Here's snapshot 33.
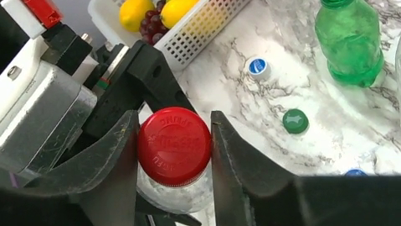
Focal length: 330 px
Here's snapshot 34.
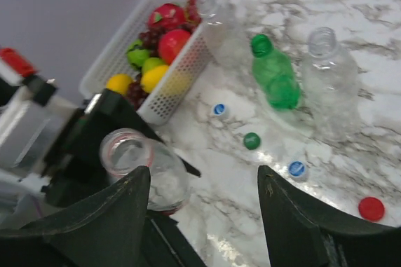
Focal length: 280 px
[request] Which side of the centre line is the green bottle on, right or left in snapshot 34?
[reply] Right
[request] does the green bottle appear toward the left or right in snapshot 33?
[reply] Right
